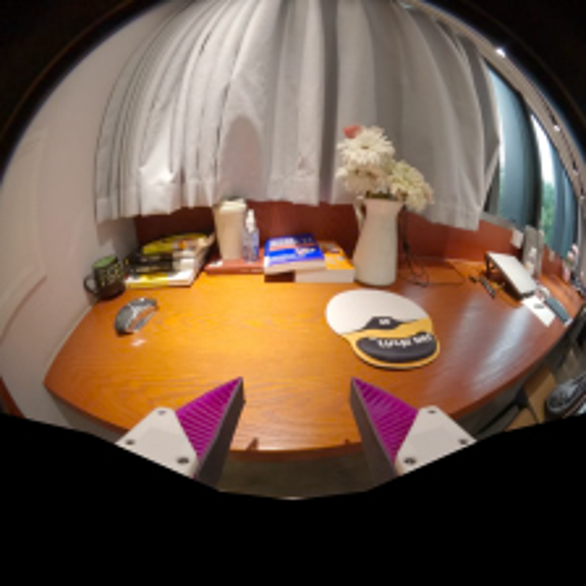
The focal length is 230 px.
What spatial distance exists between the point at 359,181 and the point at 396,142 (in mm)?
342

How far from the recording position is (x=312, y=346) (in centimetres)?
37.2

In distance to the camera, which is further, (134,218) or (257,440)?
(134,218)

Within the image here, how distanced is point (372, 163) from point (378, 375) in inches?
14.82

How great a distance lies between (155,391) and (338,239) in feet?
2.201

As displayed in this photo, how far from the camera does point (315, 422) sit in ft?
0.819

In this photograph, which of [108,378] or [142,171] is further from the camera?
[142,171]

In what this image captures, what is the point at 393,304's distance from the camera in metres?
0.481

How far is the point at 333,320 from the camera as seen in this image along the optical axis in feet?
1.409

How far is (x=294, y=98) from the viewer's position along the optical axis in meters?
0.472

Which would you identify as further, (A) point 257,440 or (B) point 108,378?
(B) point 108,378

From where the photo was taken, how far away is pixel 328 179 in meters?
0.553

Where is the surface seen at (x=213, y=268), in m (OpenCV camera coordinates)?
(-0.213, -0.064, 0.581)

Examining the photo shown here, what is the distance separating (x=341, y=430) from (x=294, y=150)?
25.19 inches

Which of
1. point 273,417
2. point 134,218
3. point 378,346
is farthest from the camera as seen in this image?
point 134,218

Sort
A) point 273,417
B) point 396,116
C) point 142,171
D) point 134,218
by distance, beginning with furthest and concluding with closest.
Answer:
1. point 134,218
2. point 396,116
3. point 142,171
4. point 273,417

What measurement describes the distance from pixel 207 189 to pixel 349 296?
1.349 feet

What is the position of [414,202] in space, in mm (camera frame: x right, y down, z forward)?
(245, -181, 390)

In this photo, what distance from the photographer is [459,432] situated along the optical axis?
64 millimetres

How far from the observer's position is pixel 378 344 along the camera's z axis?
1.150 ft

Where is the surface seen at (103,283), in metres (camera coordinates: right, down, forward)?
(-0.488, -0.022, 0.431)

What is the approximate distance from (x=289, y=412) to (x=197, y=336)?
217mm

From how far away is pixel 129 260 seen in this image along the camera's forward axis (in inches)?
20.98
